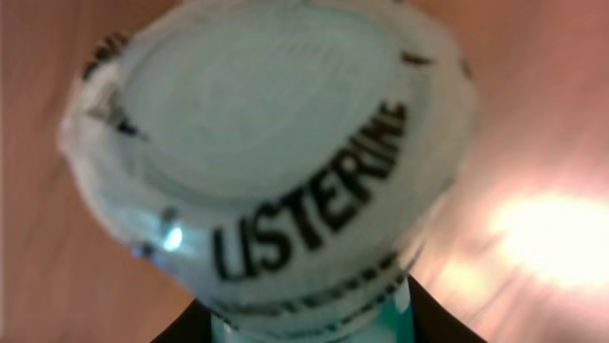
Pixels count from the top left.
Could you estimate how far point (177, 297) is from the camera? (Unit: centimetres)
34.1 centimetres
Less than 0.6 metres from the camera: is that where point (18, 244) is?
yes
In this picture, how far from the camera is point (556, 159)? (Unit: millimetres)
257 millimetres
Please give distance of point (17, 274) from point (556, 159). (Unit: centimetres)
59.2 centimetres
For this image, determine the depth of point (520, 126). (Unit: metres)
0.259 metres
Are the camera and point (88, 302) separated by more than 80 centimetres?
no
